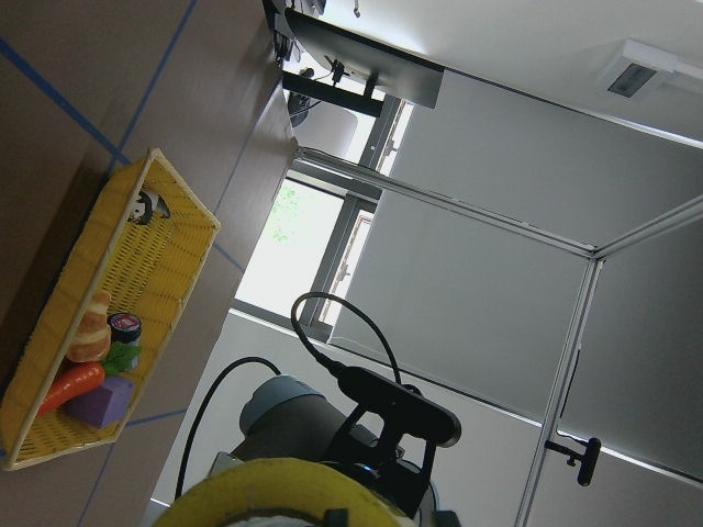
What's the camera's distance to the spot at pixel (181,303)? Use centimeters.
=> Roughly 85.8cm.
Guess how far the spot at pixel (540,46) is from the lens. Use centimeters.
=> Maybe 252.1cm.
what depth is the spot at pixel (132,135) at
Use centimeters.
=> I'd estimate 65.1cm.
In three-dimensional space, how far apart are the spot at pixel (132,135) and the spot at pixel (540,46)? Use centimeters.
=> Best guess: 241.3cm.
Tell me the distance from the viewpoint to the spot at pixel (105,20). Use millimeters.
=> About 532mm.
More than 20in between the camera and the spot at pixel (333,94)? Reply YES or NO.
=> YES
